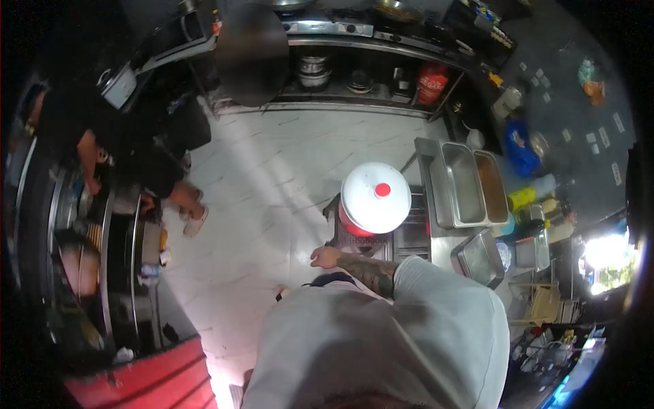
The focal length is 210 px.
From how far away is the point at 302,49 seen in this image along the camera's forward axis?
141.1cm

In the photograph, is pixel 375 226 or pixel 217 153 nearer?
pixel 375 226

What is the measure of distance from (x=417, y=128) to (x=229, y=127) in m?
1.786

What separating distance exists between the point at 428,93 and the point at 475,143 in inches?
24.02

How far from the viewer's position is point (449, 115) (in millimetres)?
1630

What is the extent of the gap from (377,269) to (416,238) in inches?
46.02

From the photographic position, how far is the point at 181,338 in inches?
42.62

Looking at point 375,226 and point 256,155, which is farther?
point 256,155

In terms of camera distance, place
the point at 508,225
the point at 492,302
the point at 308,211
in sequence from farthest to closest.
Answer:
the point at 308,211
the point at 508,225
the point at 492,302

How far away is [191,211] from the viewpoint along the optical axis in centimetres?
139.2

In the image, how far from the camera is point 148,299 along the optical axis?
1.132 meters

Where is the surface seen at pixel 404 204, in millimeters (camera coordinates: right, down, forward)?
(290, 29, 733)

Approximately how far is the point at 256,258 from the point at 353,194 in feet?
3.250

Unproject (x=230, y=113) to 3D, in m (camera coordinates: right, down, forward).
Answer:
(-0.850, -0.739, 1.628)

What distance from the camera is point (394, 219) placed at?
0.726 m

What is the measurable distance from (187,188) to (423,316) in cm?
179.2

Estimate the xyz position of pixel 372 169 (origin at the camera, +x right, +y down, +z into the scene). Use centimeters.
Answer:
(18.0, -10.1, 78.0)

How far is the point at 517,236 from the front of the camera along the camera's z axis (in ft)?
2.116

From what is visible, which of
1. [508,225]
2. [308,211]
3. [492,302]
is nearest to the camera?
[492,302]

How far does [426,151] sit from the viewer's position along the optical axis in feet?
2.730

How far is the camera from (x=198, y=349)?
106.5 centimetres

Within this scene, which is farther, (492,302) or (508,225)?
(508,225)

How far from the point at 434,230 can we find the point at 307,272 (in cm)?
95.3
